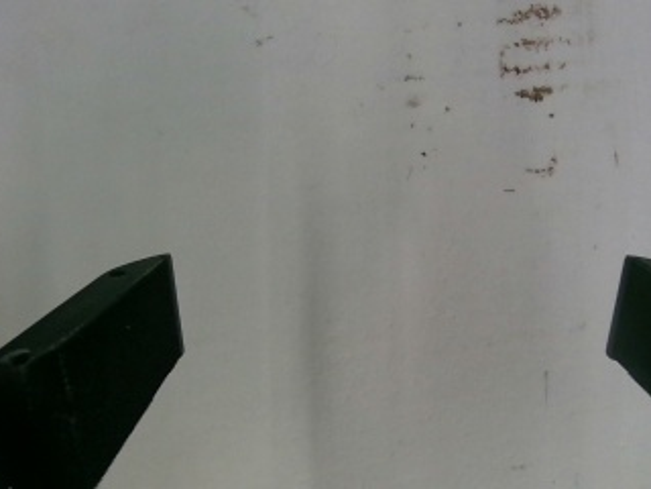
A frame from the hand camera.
Question: Along the viewing direction, how far away is point (458,29)? A rough figure will do.
Answer: Close to 19 cm.

Question: How far does point (82,379) lie from the point of view of this shot? A rough figure will do.
Answer: Its depth is about 7 cm.

Question: So how far away from us is point (31,269) in this picture? A rough figure will do.
Answer: 19 cm from the camera.

Question: Give the depth of point (426,221) relative to the camera. A rough figure will do.
Answer: Point (426,221) sits about 19 cm away.

Question: dist point (458,29) to point (74,457)? A rough figure will do.
Answer: Straight line: 20 cm.

